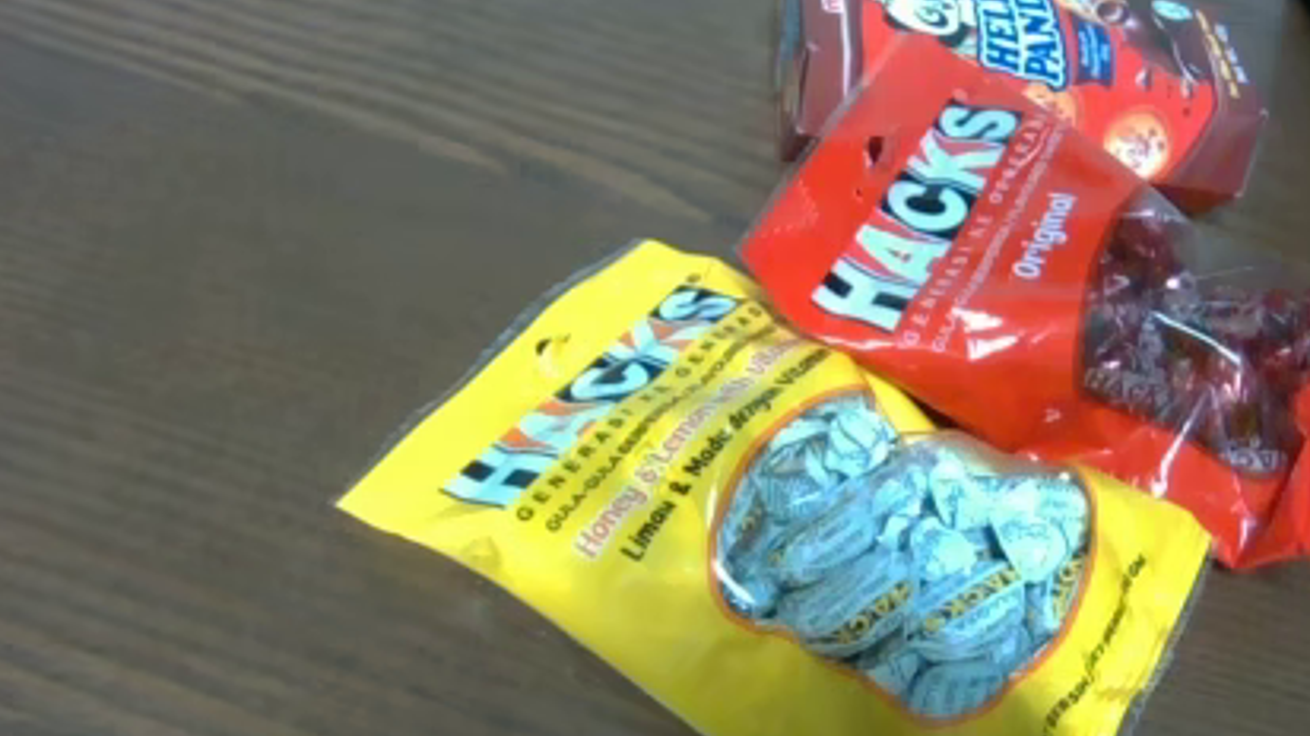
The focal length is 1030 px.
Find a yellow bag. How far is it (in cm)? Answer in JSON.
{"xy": [889, 601], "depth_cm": 18.8}
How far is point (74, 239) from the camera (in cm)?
25.5
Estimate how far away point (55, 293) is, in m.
0.245
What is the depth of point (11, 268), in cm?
24.7
